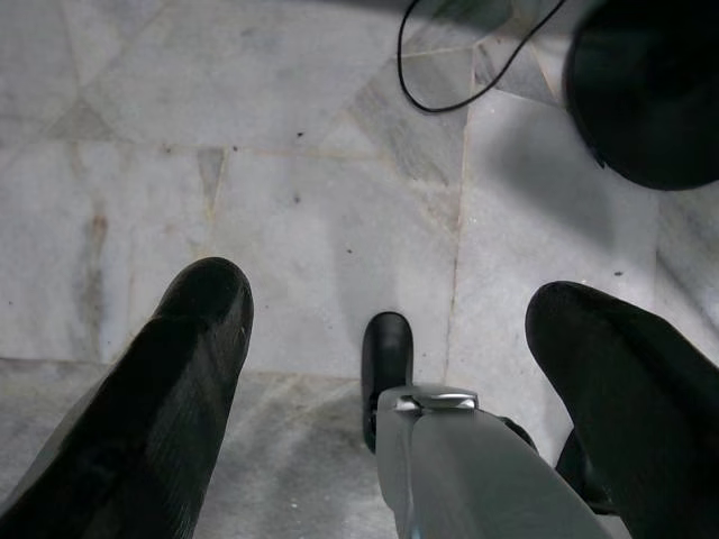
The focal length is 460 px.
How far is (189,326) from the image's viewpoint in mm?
72

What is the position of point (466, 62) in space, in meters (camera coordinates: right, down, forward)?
(0.147, -0.296, 0.647)

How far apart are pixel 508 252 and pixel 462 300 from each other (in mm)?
94

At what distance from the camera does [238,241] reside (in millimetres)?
636

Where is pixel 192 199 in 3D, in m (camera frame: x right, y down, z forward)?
(-0.238, -0.100, 0.638)

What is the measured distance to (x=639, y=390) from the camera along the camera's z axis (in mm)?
68

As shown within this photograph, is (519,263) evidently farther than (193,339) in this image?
Yes

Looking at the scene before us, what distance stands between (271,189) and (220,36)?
0.751ft

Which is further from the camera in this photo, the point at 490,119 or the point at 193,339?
the point at 490,119

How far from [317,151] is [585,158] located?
38.0 cm

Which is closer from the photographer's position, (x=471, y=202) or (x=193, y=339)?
(x=193, y=339)

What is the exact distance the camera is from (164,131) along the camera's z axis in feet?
2.10

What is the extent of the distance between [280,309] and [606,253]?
0.46 meters

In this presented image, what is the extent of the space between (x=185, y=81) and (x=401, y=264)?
15.65 inches

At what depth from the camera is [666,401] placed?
6.3 centimetres

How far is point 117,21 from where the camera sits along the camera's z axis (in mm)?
641

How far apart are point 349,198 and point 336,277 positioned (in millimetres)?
113

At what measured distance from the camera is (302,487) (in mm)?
618

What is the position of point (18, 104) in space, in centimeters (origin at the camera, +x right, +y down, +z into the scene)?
(-48.2, -23.2, 63.9)

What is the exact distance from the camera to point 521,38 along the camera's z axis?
0.65m

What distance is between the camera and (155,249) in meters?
0.64
